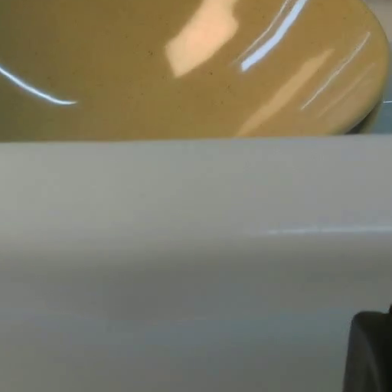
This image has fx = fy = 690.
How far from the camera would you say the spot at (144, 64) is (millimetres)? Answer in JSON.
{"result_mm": 370}
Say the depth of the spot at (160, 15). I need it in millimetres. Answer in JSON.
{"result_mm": 372}
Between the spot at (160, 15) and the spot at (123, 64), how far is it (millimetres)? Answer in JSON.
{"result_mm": 33}
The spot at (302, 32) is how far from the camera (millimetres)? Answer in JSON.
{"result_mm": 332}
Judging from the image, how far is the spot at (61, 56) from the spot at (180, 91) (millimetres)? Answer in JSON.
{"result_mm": 66}
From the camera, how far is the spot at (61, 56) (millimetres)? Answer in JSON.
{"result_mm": 361}
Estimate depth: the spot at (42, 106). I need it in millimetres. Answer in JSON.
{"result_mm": 352}
